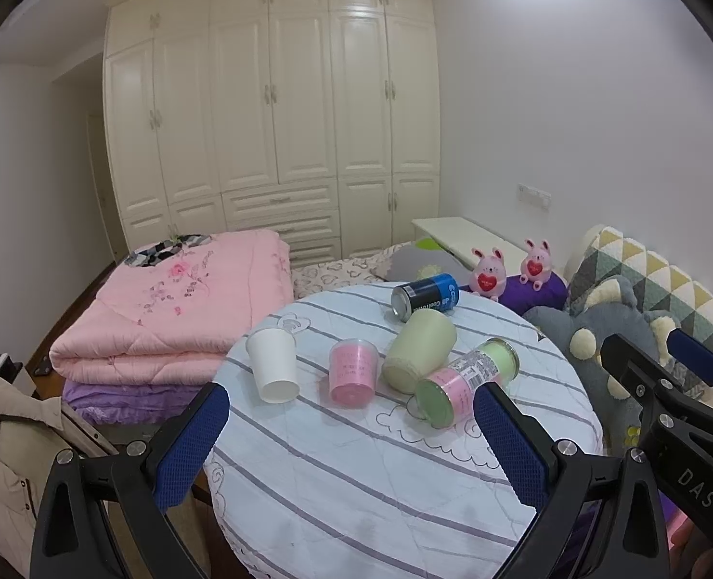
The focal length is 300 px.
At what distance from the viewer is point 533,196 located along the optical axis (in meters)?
1.259

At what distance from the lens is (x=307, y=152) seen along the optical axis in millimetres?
1792

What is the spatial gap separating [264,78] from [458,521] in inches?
83.84

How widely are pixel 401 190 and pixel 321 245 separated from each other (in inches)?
28.22

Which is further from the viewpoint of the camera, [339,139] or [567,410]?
[339,139]

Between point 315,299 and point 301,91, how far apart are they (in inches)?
65.45

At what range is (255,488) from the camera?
0.812 feet

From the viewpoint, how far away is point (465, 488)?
9.55 inches

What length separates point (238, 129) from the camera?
159.2cm

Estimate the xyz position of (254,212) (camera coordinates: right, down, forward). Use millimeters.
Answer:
(-682, -528, 1878)

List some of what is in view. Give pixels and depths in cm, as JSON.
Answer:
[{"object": "white wardrobe", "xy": [269, 128], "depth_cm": 164.7}, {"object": "white paper cup", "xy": [272, 365], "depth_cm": 34.8}, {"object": "pale green cup", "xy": [418, 353], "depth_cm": 35.8}, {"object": "folded pink quilt", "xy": [173, 315], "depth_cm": 81.2}, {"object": "pink cup", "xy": [352, 379], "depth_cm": 33.4}, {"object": "round table", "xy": [366, 503], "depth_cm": 23.8}]

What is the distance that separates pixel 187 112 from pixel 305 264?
4.590 feet

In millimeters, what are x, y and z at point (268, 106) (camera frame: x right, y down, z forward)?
(-548, -1176, 1574)

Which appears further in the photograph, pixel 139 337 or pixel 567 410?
pixel 139 337

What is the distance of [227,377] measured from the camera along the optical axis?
396 mm

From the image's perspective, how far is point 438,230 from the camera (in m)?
1.694

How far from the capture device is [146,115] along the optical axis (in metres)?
1.325

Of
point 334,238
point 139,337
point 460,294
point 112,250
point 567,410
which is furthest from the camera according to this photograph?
point 112,250
